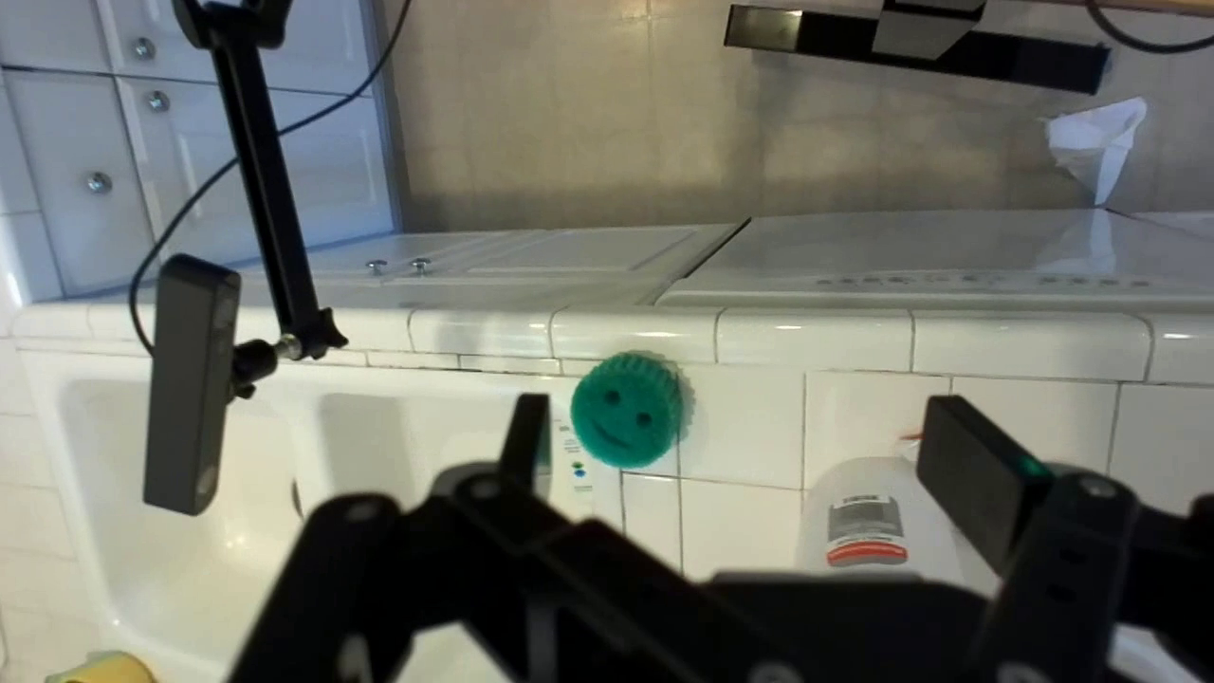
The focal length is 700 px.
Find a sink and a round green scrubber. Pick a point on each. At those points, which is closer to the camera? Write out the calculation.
Sink: at (171, 561), depth ~ 114.8 cm
Round green scrubber: at (625, 411), depth ~ 61.3 cm
Depths: 61.3 < 114.8
Answer: round green scrubber
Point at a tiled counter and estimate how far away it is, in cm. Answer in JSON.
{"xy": [740, 426], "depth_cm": 62.5}
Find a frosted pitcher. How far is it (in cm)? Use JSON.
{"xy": [883, 531], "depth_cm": 47.6}
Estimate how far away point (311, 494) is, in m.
0.906
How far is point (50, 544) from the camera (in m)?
1.062
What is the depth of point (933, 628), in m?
0.087
